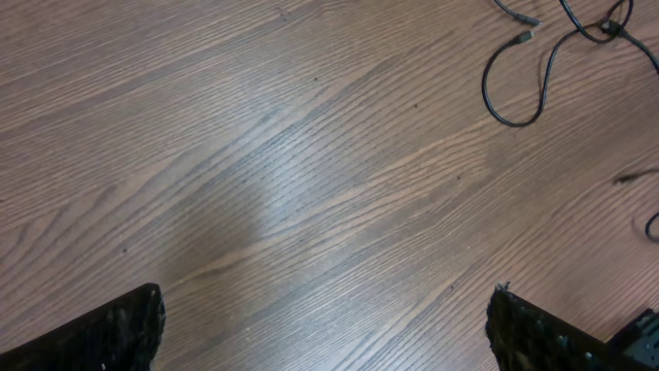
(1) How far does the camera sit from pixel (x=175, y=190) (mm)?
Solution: Roughly 360 mm from the viewpoint.
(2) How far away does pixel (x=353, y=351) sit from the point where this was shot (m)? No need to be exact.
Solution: It's roughly 0.39 m from the lens.
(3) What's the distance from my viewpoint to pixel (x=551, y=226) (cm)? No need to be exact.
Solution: 46 cm, roughly.
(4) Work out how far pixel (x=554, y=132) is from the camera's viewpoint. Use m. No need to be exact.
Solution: It's roughly 0.47 m from the lens.
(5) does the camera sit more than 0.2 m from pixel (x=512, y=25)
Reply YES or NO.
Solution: YES
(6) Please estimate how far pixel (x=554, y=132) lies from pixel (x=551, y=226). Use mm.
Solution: About 132 mm, straight-line.
